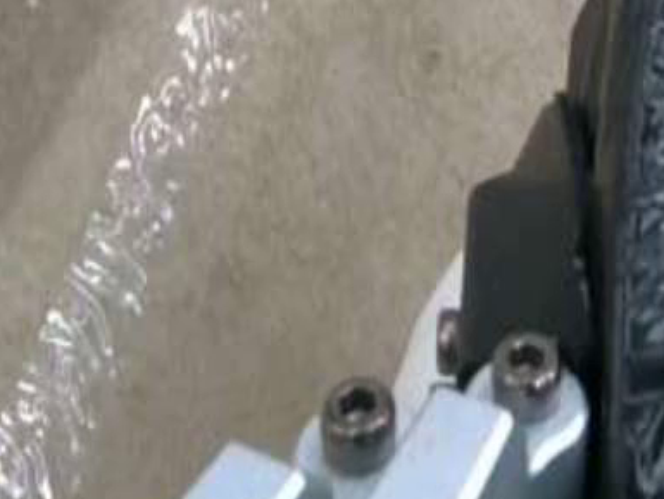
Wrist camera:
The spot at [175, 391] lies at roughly 51.7 cm from the camera.
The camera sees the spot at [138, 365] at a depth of 51.9 cm.
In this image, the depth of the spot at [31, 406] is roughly 50.6 cm.
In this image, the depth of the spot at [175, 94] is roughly 57.9 cm.
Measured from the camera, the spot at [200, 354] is 52.6 cm away.
